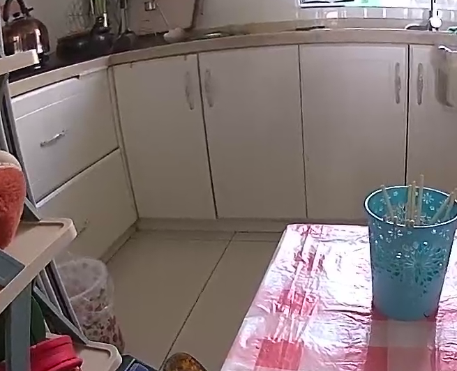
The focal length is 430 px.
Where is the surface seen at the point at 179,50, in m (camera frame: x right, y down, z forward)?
(-0.197, -0.504, 1.553)

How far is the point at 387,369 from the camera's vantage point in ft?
1.510

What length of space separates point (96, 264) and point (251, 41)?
0.900 meters

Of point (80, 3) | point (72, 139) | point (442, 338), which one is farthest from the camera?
point (80, 3)

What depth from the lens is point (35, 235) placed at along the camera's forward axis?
0.385m

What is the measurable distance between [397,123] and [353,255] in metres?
0.856

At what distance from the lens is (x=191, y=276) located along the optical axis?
153.7cm

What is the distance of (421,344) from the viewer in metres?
0.489

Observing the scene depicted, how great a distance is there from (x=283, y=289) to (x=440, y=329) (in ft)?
0.808

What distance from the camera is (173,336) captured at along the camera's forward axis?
1246mm

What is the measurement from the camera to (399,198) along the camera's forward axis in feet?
1.944

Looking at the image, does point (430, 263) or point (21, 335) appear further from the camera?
point (430, 263)

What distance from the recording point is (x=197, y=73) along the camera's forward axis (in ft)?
5.140

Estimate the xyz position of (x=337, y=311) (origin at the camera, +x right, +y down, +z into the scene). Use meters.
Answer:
(0.154, 0.181, 0.584)

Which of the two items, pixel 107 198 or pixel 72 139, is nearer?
pixel 72 139

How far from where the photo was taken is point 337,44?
4.532ft

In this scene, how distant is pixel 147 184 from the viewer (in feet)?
5.944

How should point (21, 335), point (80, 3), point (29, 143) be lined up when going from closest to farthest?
point (21, 335) → point (29, 143) → point (80, 3)

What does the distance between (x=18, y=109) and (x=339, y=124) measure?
107.5cm

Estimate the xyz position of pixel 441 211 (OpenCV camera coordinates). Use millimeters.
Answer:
(292, 31, 541)

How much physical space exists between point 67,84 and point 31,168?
1.089ft

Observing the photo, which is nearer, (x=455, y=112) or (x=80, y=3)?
(x=455, y=112)

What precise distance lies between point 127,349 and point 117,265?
1.708 feet
